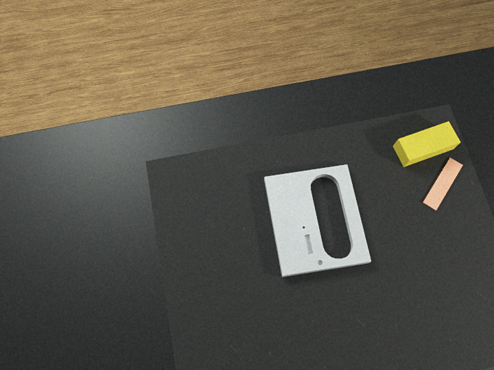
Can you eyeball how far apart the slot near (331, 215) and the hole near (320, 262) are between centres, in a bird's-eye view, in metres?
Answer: 0.082
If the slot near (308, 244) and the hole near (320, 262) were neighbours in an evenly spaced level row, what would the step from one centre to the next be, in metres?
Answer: 0.035
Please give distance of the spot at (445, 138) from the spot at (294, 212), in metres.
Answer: 0.290
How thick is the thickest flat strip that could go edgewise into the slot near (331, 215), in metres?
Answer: 0.049
